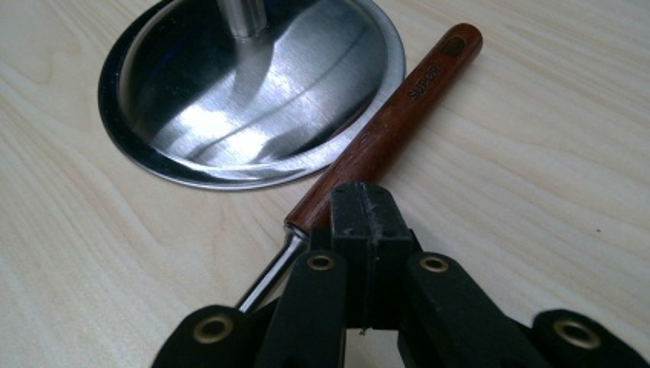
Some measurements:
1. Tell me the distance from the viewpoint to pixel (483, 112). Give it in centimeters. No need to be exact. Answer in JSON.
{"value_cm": 15}
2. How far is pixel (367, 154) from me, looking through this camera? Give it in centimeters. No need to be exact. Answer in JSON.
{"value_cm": 11}
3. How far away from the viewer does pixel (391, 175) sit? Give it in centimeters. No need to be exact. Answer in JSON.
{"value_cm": 14}
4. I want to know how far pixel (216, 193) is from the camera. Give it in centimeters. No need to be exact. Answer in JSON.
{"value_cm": 13}
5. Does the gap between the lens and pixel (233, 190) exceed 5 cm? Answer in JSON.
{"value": true}
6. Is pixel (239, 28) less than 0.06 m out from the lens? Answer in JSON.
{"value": false}
